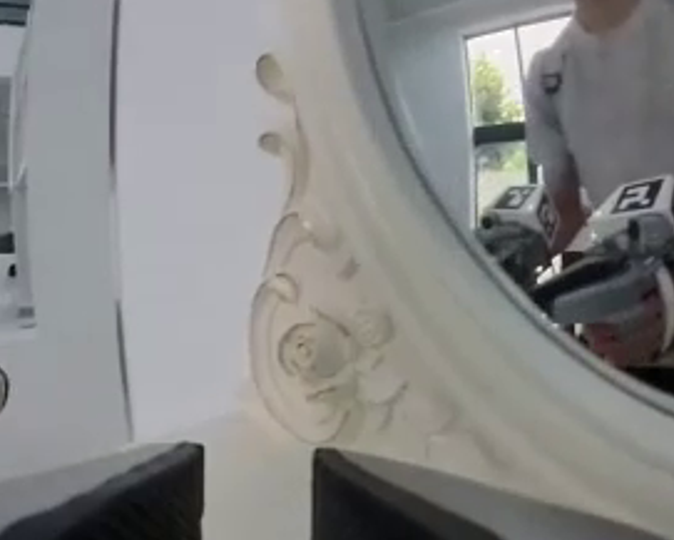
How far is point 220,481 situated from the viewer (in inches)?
9.75

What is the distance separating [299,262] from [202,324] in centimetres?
38.5

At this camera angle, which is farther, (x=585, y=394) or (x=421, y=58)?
(x=421, y=58)

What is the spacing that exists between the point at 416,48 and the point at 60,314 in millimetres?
1097

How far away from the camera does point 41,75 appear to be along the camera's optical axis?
779 millimetres

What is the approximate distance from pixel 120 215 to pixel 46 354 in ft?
1.54

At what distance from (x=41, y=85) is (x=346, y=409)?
1.16m

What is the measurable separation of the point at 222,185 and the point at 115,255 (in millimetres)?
691

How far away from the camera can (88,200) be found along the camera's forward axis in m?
0.92

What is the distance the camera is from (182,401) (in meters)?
0.69

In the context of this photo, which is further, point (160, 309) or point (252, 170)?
point (160, 309)

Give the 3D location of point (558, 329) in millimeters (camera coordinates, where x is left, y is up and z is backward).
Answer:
(-119, -31, -192)

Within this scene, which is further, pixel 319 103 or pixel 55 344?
pixel 55 344

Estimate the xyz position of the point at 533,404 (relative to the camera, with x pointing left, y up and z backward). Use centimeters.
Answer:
(-9.3, -6.2, -16.7)

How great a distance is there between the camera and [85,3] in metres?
0.83

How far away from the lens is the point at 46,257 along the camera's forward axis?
0.84 meters

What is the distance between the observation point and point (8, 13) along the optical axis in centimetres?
190.9

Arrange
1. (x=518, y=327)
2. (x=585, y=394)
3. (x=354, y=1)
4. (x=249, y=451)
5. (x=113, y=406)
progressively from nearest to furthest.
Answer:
(x=585, y=394)
(x=518, y=327)
(x=354, y=1)
(x=249, y=451)
(x=113, y=406)

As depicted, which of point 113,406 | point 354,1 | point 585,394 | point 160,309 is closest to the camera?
point 585,394

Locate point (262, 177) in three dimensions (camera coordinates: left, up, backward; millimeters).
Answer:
(88, 112, -439)

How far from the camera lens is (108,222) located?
96.7cm

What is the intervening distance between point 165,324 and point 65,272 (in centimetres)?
44.7

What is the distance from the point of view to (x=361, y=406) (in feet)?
0.82
